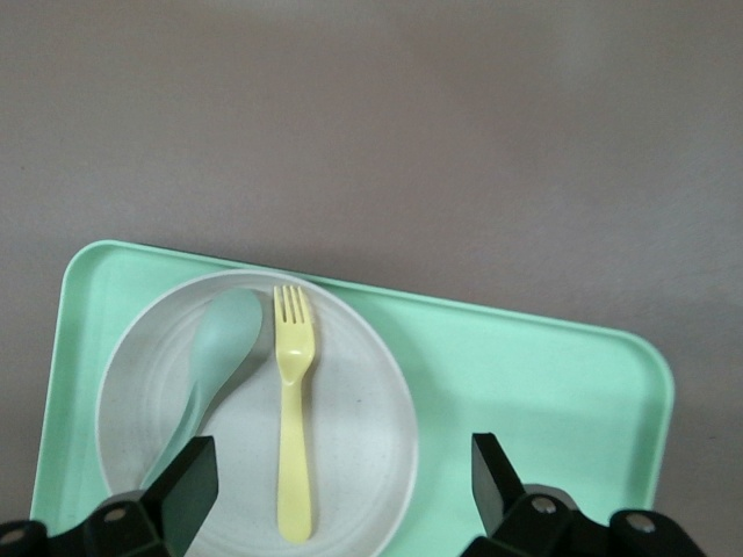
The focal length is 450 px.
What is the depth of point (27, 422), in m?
0.31
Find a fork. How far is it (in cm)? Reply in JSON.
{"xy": [295, 333], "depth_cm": 27.3}
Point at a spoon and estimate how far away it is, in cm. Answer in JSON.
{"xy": [228, 330], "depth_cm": 26.0}
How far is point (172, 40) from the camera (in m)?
0.29
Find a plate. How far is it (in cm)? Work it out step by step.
Pixel: (360, 422)
Opposite edges: (96, 413), (415, 413)
Apparent span = 415 − 96 = 319 px
True span ≈ 19.3 cm
Depth = focal length × true span / apparent span = 450 × 19.3 / 319 = 27.2 cm
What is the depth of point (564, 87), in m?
0.26
